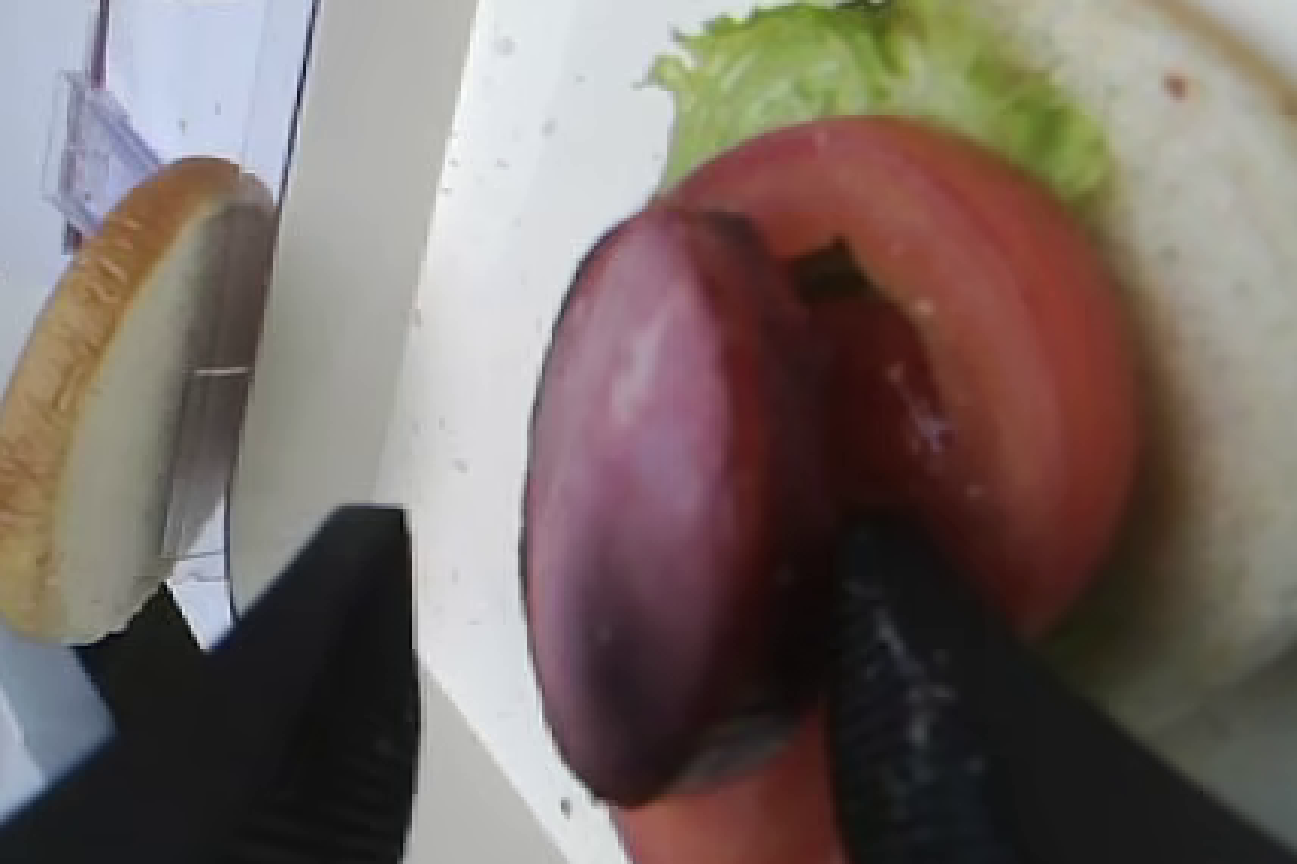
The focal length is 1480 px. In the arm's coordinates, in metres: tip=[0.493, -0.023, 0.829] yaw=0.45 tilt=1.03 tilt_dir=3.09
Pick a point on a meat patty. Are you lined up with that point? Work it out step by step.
Meat patty: pixel (680, 504)
Going straight down, the gripper lands at: (626, 623)
Gap right in the picture ~ 0.007 m
Gap up in the picture ~ 0.011 m
Picture right, in the arm's axes = (cos(yaw), sin(yaw)) = (cos(0.45), sin(0.45)) = (0.900, 0.435)
Picture up, in the arm's axes = (-sin(yaw), cos(yaw)) = (-0.435, 0.900)
Move = gap right * picture right + gap up * picture up = 0.007 * (0.900, 0.435) + 0.011 * (-0.435, 0.900) = (0.002, 0.013) m
Target = tip + move = (0.493, -0.023) + (0.002, 0.013) = (0.495, -0.010) m
Distance to move = sqrt(0.002**2 + 0.013**2) = 0.013 m
Lined up (within 0.02 m)? 0.013 < 0.02, so yes
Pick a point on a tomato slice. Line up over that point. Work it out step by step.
Tomato slice: pixel (983, 356)
Going straight down, the gripper lands at: (626, 623)
Gap right in the picture ~ 0.016 m
Gap up in the picture ~ 0.022 m
Picture right, in the arm's axes = (cos(yaw), sin(yaw)) = (cos(0.45), sin(0.45)) = (0.900, 0.435)
Picture up, in the arm's axes = (-sin(yaw), cos(yaw)) = (-0.435, 0.900)
Move = gap right * picture right + gap up * picture up = 0.016 * (0.900, 0.435) + 0.022 * (-0.435, 0.900) = (0.005, 0.027) m
Target = tip + move = (0.493, -0.023) + (0.005, 0.027) = (0.498, 0.004) m
Distance to move = sqrt(0.005**2 + 0.027**2) = 0.027 m
Lined up already (within 0.02 m)? 0.027 >= 0.02, so no
